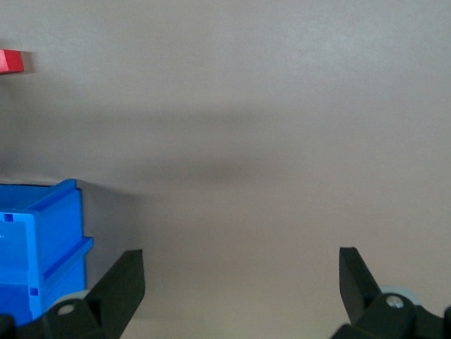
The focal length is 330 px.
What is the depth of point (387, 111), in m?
0.565
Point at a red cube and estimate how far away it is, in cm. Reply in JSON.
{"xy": [3, 62], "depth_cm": 54.4}
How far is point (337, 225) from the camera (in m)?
0.608
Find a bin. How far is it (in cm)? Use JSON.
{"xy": [33, 244], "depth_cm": 48.2}
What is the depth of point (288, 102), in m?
0.570
